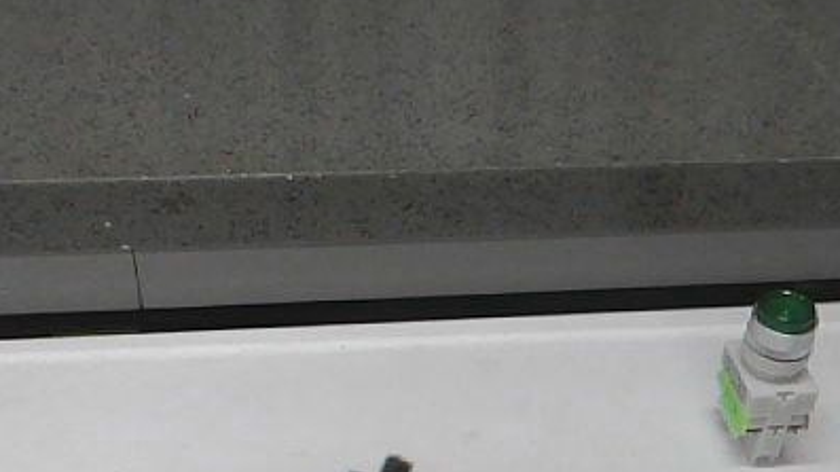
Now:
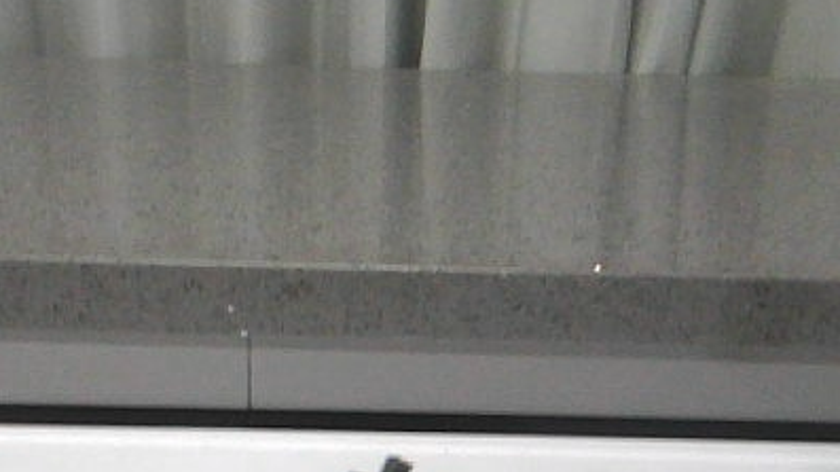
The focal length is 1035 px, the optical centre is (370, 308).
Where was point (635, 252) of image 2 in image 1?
[530, 132]
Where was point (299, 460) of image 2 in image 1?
[194, 371]
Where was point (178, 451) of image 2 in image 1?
[70, 365]
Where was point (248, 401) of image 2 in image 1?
[136, 302]
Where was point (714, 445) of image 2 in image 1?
[602, 316]
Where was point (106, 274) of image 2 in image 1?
out of view
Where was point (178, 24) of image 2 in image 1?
out of view
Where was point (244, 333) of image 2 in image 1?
[125, 247]
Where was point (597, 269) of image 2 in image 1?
[490, 163]
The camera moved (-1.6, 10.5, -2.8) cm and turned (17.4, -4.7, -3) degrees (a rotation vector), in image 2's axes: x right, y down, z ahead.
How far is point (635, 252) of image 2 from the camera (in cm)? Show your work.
In image 1: (530, 132)
Lens distortion: small
Corrected for the turn = (530, 132) rotated by (-17.4, 4.7, 3) degrees = (619, 460)
Disparity in y = 460 - 252 = 208 px
Pixels from centre = 460 - 308 = 152 px
Depth = (focal length × move down - pixels from centre × move ahead) / disparity = (1035 × 10.5 - 152 × (-2.8)) / 208 = (10867.5 - (-425.6)) / 208 = 11293.1 / 208 = 54.3 cm
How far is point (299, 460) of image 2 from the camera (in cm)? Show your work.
In image 1: (194, 371)
Lens distortion: small
Corrected for the turn = (194, 371) rotated by (-17.4, 4.7, 3) degrees = (260, 692)
Disparity in y = 692 - 460 = 232 px
Pixels from centre = 692 - 308 = 384 px
Depth = (focal length × move down - pixels from centre × move ahead) / disparity = (1035 × 10.5 - 384 × (-2.8)) / 232 = (10867.5 - (-1075.2)) / 232 = 11942.7 / 232 = 51.5 cm
